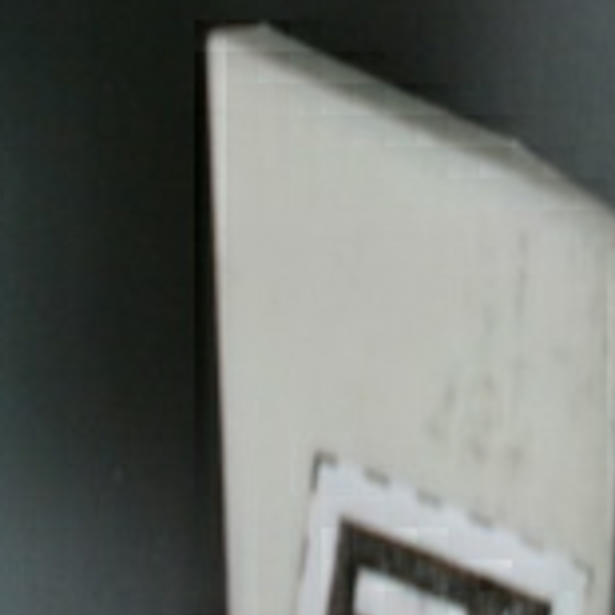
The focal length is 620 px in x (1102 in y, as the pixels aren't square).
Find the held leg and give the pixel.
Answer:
(406, 331)

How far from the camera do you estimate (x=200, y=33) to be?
0.277 ft

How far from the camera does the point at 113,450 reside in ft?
0.306

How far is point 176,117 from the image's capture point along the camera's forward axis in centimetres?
8.6

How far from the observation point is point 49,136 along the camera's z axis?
0.087 metres

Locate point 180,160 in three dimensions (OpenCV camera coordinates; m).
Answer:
(-0.017, -0.011, 0.087)

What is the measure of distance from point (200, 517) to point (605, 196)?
0.064 m

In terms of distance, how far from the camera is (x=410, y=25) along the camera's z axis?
0.273ft

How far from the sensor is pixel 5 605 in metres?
0.098

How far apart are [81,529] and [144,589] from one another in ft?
0.034

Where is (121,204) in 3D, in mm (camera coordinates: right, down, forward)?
(-25, -8, 88)

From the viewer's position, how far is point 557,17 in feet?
0.271

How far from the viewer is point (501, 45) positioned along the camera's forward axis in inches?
3.28
